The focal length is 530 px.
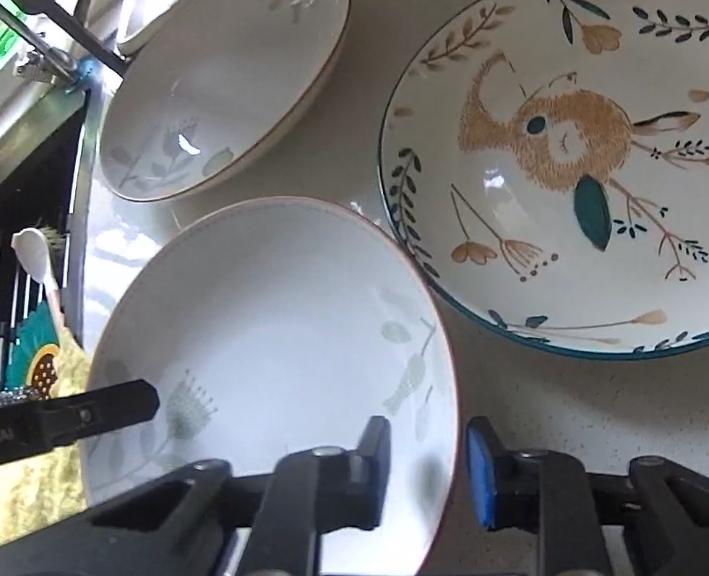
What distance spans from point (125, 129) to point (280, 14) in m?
0.13

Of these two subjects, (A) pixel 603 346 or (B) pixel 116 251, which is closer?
(A) pixel 603 346

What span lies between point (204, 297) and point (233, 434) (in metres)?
0.06

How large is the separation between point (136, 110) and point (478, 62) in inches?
9.16

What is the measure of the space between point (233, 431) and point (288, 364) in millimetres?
40

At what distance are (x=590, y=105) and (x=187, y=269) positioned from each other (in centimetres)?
18.7

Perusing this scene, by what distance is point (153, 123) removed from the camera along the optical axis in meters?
0.33

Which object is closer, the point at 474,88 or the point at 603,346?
the point at 603,346

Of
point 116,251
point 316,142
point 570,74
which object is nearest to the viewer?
point 570,74

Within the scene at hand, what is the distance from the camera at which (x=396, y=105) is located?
218mm

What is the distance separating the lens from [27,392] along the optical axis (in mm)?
414

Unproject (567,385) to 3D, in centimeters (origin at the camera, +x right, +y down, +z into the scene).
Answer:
(7.6, 3.5, 17.8)

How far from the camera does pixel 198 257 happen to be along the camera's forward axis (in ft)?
0.74

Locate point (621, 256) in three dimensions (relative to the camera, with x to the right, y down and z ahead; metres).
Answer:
(0.096, -0.012, 0.176)

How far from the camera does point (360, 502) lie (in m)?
0.09

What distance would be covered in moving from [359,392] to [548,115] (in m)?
0.14

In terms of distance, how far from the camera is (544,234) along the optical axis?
7.59 inches

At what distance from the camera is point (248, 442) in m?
0.22

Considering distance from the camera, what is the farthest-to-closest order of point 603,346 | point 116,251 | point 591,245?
point 116,251, point 591,245, point 603,346

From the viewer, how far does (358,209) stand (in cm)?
24.5

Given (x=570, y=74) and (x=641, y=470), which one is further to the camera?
(x=570, y=74)

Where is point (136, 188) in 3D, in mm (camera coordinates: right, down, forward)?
(-129, -58, 291)

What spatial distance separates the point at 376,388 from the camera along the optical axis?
0.629 feet
